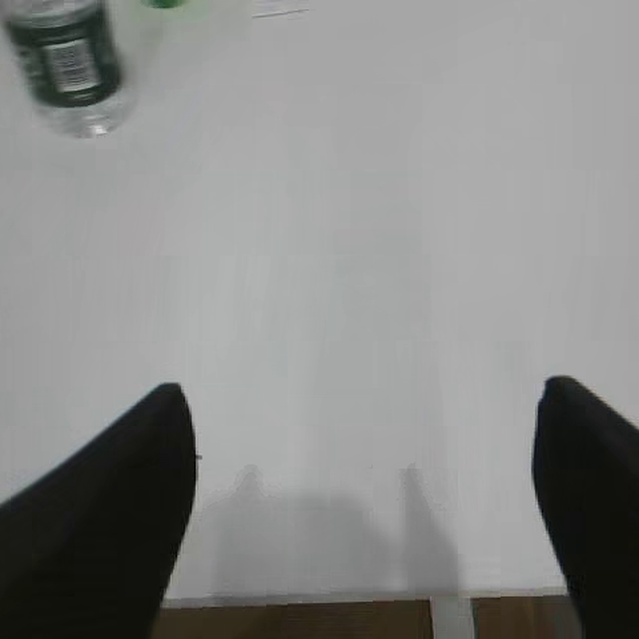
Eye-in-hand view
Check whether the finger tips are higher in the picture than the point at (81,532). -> Yes.
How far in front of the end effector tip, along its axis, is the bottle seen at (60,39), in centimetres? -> About 32 cm.
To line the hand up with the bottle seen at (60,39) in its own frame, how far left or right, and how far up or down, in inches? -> It's 7 in left and 2 in up.
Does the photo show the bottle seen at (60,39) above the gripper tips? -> Yes.
